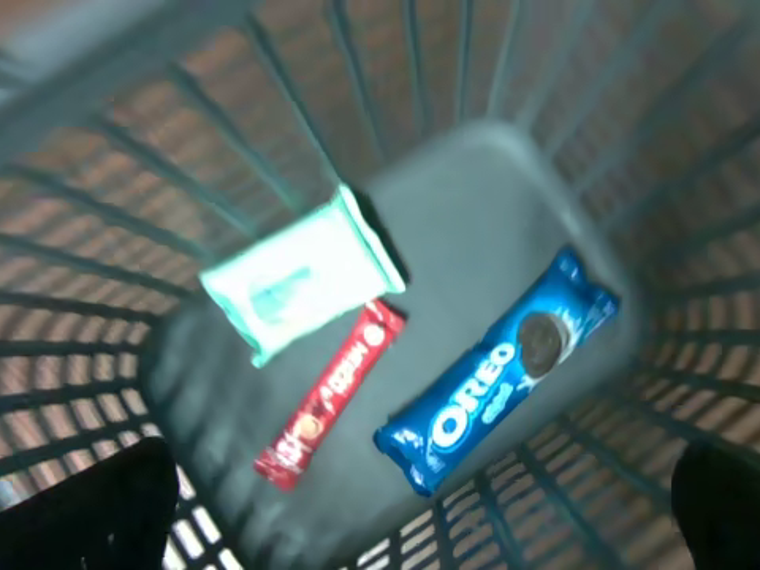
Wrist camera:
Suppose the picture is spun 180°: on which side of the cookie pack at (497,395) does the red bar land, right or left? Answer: right
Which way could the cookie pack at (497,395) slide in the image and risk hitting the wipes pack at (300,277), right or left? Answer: left
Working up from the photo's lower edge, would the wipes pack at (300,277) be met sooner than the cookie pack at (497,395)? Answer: no
